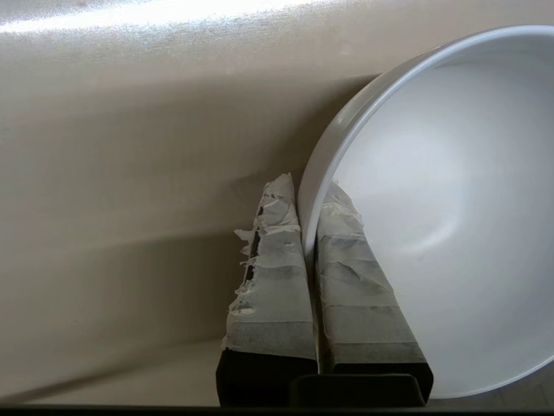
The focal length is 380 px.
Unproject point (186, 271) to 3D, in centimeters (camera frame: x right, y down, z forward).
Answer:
(-3.9, 2.7, 16.1)

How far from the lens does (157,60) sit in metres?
0.131

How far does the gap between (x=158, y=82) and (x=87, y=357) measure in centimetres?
12.1

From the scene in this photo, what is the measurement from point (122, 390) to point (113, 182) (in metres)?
0.100

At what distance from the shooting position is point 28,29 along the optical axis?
0.118 metres

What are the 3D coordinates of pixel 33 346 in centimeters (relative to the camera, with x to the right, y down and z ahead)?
(-10.1, 5.8, 15.6)

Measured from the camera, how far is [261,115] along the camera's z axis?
14.6 cm

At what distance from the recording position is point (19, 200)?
13.5 cm

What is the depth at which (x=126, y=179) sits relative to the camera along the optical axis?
0.465 ft

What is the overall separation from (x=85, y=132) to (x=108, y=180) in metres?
0.019

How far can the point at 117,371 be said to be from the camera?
0.170m

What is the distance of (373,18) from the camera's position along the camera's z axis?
143mm

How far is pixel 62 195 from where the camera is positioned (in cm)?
13.8
